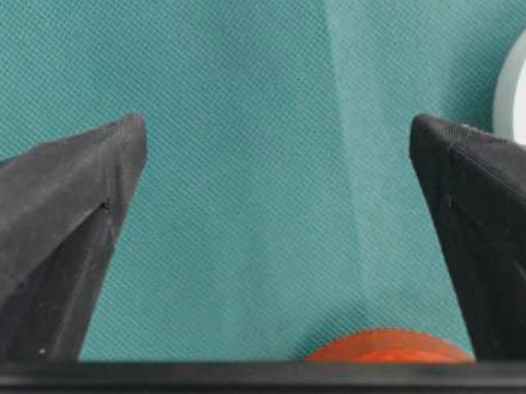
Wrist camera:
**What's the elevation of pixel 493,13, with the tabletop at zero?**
0.0 centimetres

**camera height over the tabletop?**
21.3 centimetres

